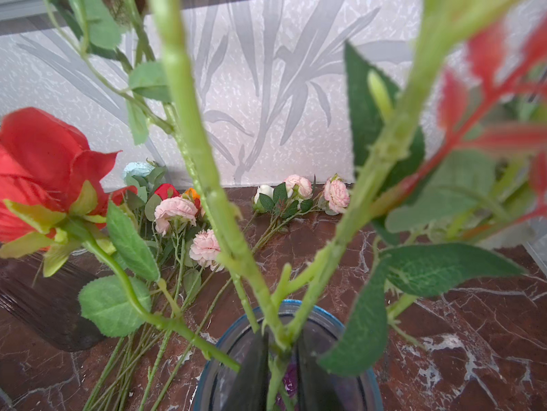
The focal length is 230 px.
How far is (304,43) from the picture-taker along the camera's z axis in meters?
0.418

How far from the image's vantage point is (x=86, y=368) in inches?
14.21

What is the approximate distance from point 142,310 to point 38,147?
3.69 inches

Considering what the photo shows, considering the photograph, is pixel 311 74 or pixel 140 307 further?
pixel 311 74

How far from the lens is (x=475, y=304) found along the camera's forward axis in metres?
0.340

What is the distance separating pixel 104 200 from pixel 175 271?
13.91 inches

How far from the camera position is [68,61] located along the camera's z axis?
0.489 meters

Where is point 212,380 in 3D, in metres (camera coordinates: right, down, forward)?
(-0.036, 0.098, 0.138)

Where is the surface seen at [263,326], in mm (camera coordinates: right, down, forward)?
(-4, 45, 91)

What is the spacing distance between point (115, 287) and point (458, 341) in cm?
41.3

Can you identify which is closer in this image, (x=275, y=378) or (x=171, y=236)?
(x=275, y=378)

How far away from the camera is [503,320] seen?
32.2 cm

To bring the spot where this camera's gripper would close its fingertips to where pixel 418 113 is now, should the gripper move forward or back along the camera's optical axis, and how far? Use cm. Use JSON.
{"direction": "back", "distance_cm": 4.1}

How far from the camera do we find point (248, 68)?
457mm

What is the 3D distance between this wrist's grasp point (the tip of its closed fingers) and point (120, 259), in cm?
10.8

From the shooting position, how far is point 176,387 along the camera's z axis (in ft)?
1.068

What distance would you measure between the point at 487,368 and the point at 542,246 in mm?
285

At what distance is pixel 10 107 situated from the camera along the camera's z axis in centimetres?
57.4

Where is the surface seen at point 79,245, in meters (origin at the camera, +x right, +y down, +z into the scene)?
(-0.108, 0.021, 0.131)

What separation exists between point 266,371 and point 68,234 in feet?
0.402

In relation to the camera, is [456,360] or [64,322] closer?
[456,360]

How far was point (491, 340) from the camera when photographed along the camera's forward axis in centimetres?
30.7

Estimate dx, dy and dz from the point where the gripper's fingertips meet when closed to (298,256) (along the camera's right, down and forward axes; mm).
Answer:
(48, 40, 347)

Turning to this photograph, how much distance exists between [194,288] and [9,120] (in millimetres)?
359

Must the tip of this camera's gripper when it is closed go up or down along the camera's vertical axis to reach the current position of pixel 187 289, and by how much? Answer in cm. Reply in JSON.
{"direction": "down", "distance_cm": 9.1}

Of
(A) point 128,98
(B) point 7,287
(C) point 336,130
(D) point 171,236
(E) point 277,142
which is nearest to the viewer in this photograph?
(A) point 128,98

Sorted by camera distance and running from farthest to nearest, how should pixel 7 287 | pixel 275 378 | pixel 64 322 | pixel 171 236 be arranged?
pixel 171 236, pixel 64 322, pixel 7 287, pixel 275 378
